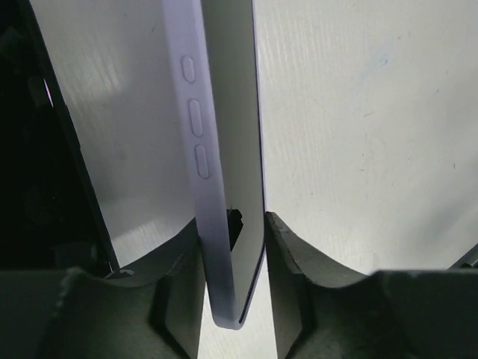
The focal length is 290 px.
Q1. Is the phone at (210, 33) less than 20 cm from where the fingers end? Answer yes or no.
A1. yes

